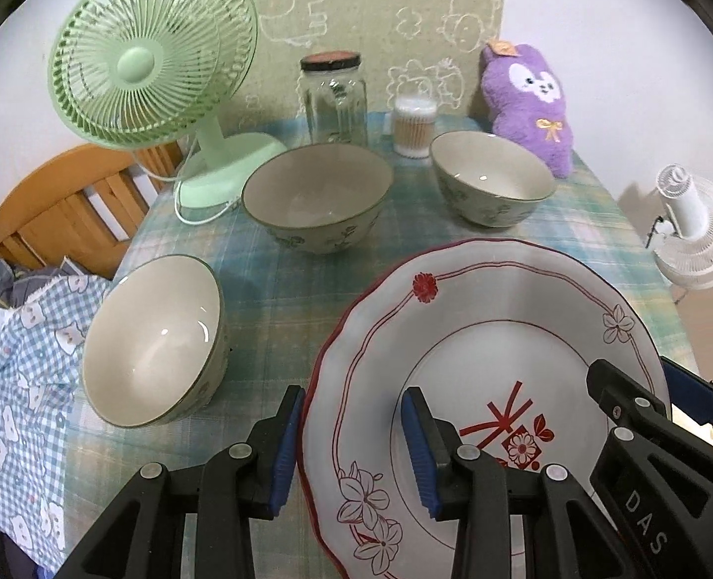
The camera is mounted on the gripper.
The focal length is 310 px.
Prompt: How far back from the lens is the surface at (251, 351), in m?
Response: ~0.228 m.

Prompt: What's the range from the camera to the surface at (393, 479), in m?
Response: ~0.102 m.

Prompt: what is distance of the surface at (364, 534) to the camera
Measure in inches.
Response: ~3.1 in.

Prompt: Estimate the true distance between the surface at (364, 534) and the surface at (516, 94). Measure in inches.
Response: ~18.6 in.

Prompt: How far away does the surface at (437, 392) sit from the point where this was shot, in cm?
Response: ~12.5 cm.

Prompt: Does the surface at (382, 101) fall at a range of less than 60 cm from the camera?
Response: Yes.

